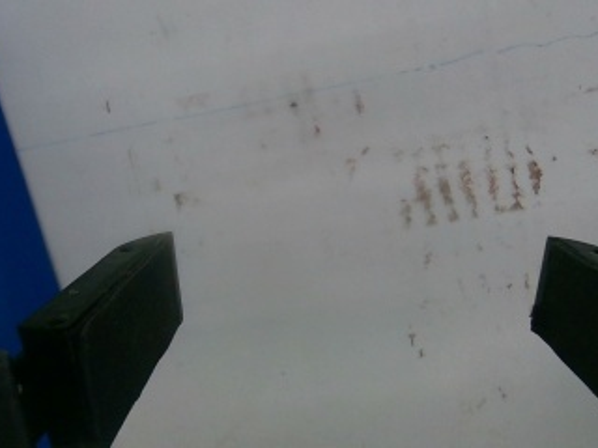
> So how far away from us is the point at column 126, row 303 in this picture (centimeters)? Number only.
7.5
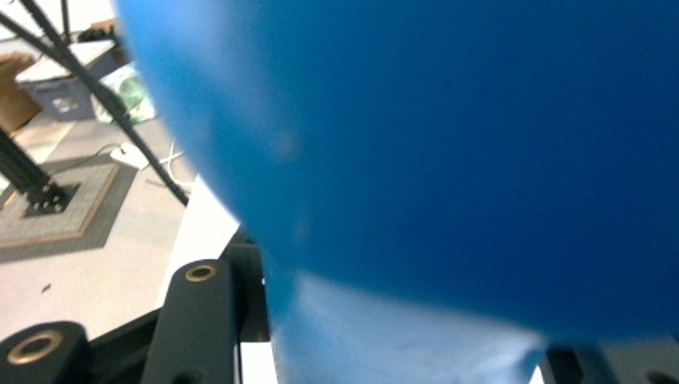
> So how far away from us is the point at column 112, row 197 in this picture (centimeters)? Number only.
149.3
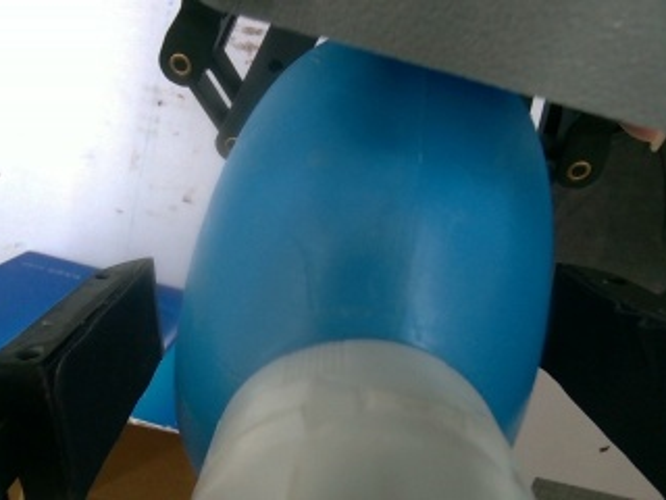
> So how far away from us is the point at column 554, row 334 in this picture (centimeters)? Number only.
9.5
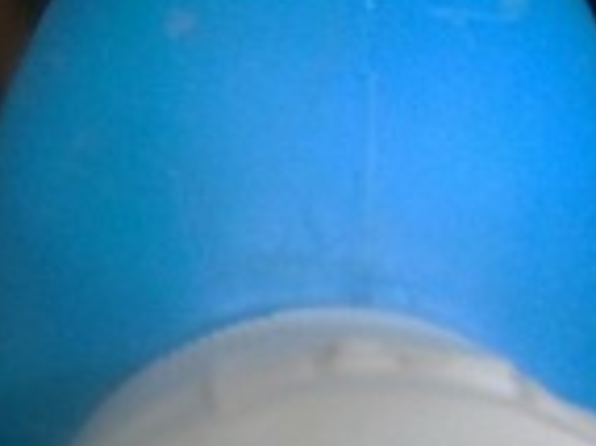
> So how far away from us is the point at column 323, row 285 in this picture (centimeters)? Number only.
6.9
